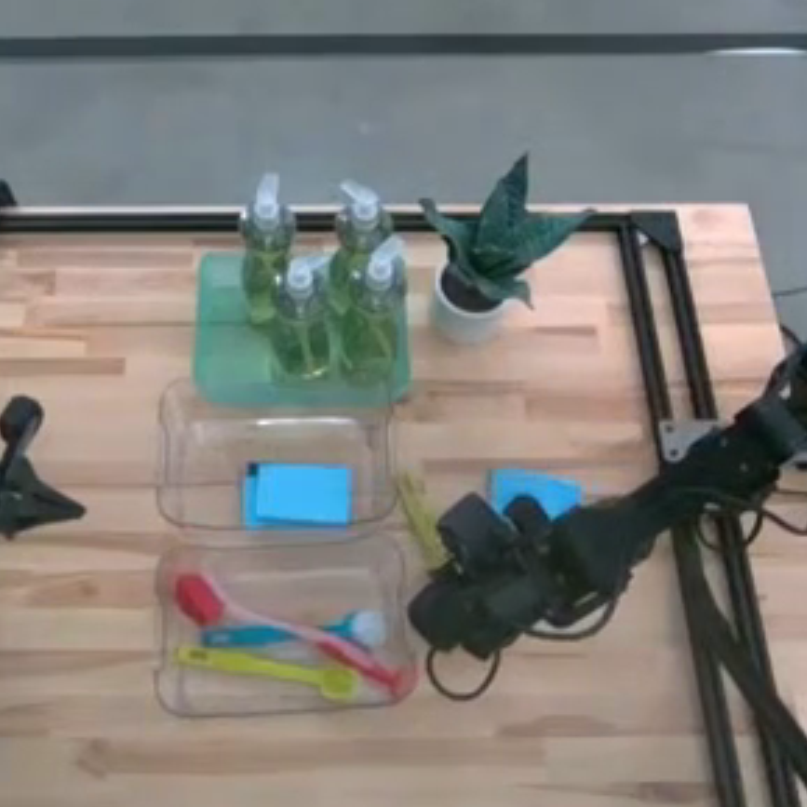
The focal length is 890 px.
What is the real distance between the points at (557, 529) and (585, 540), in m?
0.025
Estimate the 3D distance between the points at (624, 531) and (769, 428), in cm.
14.3
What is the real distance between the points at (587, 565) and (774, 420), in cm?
19.1
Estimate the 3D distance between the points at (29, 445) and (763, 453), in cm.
66.8
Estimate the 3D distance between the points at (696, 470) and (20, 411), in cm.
60.7
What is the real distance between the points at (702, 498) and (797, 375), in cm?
12.7
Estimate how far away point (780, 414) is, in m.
0.661
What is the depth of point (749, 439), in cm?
66.8
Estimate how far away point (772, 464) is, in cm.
66.2
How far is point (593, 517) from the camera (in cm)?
74.8
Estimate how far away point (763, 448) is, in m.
0.661
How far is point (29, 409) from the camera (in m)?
0.873
